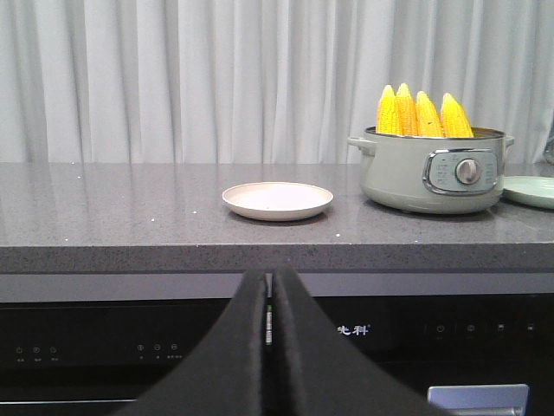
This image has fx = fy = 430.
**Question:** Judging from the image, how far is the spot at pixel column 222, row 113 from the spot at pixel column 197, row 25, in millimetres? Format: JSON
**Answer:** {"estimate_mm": 236}

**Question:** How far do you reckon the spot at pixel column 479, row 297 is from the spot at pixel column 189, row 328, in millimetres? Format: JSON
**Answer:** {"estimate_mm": 422}

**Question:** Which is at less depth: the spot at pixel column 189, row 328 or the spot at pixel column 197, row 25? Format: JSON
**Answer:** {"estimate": "spot at pixel column 189, row 328"}

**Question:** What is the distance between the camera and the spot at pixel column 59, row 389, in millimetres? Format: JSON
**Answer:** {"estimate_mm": 597}

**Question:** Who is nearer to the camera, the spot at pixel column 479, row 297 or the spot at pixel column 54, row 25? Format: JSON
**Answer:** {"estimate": "spot at pixel column 479, row 297"}

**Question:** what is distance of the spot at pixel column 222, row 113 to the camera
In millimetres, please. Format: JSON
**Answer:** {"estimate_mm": 1204}

